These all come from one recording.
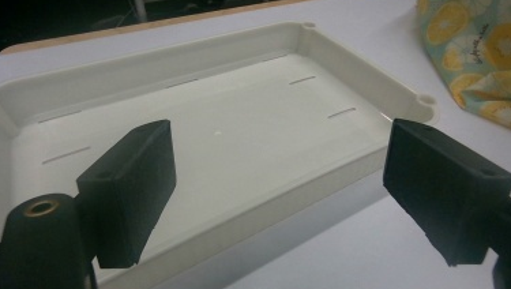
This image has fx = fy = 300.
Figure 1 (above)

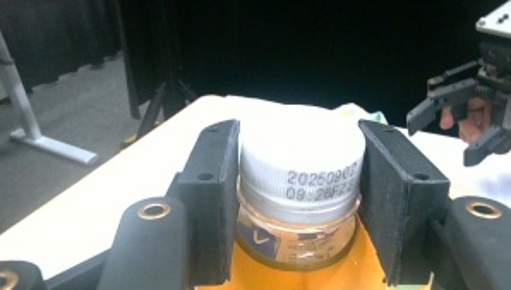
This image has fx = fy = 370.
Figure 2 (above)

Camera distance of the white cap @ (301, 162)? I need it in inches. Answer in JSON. {"answer_in": 3.5}
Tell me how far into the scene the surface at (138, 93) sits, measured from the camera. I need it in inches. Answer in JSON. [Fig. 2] {"answer_in": 63.7}
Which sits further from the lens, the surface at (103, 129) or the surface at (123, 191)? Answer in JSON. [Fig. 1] {"answer": "surface at (103, 129)"}
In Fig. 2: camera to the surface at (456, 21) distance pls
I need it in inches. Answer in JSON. {"answer_in": 43.2}
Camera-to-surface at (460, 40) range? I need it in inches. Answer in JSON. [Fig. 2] {"answer_in": 43.8}
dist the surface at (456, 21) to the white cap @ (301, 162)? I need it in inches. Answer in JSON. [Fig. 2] {"answer_in": 48.4}
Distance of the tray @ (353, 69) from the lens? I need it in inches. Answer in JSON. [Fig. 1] {"answer_in": 11.9}
